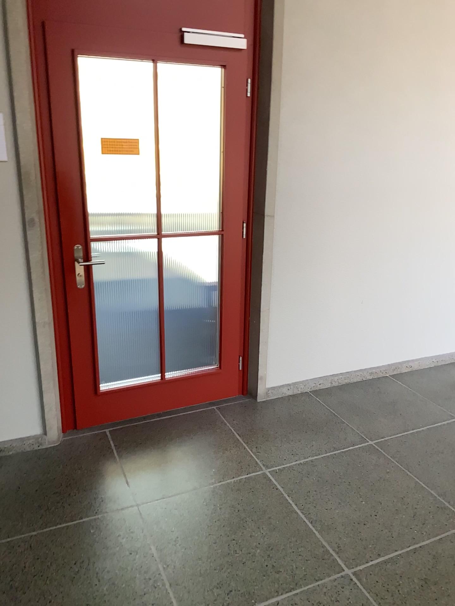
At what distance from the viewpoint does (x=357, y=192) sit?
319 cm

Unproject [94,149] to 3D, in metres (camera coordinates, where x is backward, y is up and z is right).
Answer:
(-2.51, 0.73, -0.66)

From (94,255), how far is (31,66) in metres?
0.93

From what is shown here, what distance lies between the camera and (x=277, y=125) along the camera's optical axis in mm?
2816

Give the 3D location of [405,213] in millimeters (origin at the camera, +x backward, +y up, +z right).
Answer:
(-3389, 559, 1199)

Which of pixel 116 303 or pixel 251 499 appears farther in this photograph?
pixel 116 303

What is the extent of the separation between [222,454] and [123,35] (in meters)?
2.18

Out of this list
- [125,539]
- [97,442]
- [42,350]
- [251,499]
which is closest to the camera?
[125,539]

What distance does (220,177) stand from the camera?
285 cm

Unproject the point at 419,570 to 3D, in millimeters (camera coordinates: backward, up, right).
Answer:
(-2000, -1087, 764)

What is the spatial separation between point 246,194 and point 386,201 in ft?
3.29

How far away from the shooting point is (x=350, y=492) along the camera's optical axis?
2.44m

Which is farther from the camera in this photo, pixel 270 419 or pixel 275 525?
pixel 270 419

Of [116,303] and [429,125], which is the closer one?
[116,303]

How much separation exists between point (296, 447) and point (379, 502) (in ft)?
1.80

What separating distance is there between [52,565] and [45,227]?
5.00ft

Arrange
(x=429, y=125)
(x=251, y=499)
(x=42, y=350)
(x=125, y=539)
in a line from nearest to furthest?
(x=125, y=539) → (x=251, y=499) → (x=42, y=350) → (x=429, y=125)

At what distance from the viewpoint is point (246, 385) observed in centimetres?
329

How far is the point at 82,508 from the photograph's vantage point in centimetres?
228

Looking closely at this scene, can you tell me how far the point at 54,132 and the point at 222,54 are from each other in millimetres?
970

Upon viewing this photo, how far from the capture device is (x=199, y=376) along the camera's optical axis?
316 centimetres

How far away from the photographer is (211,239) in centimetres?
292

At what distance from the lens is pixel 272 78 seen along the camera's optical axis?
2.72m
